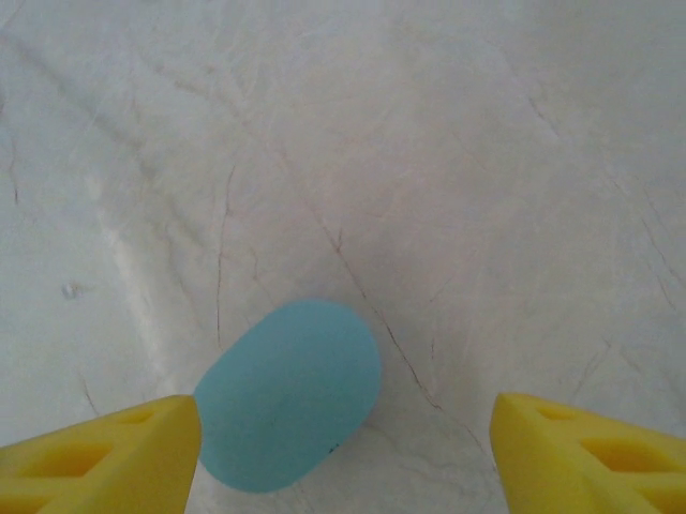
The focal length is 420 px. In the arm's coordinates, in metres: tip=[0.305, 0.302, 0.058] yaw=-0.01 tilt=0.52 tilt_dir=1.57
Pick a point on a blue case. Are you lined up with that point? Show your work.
Blue case: pixel (291, 394)
Where the gripper would land: (344, 392)
Gap right in the picture: about -0.015 m
Gap up in the picture: about 0.000 m
Picture right, in the arm's axes = (cos(yaw), sin(yaw)) = (cos(-0.01), sin(-0.01)) = (1.000, -0.010)
Picture up, in the arm's axes = (-sin(yaw), cos(yaw)) = (0.010, 1.000)
Move = gap right * picture right + gap up * picture up = -0.015 * (1.000, -0.010) + 0.000 * (0.010, 1.000) = (-0.015, 0.000) m
Goal = tip + move = (0.305, 0.302) + (-0.015, 0.000) = (0.290, 0.302) m
Length of the move = sqrt((-0.015)^2 + 0.000^2) = 0.015 m
Lined up (within 0.02 m)? 0.015 < 0.02, so yes
